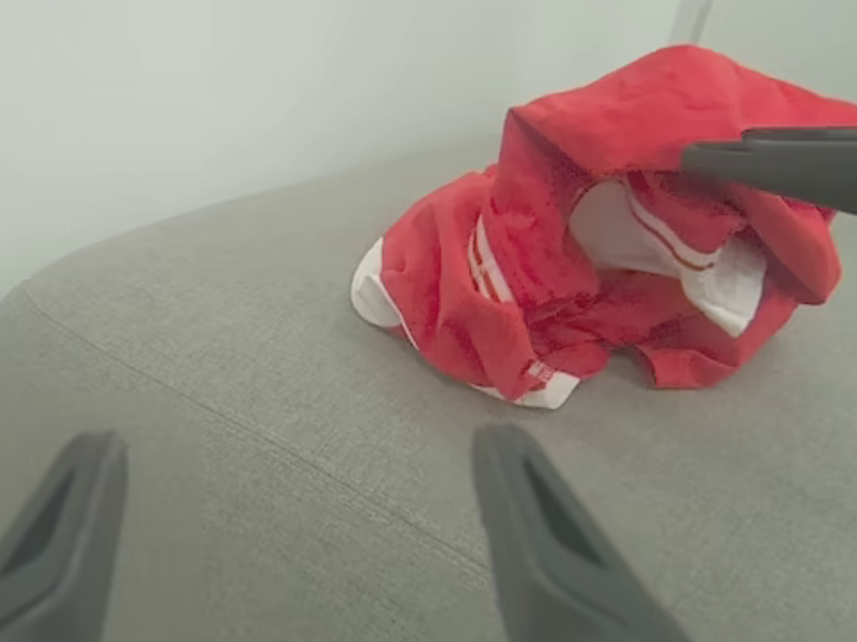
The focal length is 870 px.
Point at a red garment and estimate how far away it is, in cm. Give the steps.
Location: (539, 276)
Endpoints: (513, 109), (750, 355)
Span in pixels = √((750 − 513)² + (355 − 109)²) = 342 px
Actual span ≈ 17.1 cm
Distance from the camera = focal length × actual span ÷ span in pixels = 870 × 17.1 ÷ 342 = 43.5 cm
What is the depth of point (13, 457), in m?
0.49
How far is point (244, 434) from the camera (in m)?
0.42
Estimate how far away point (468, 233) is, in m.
0.43
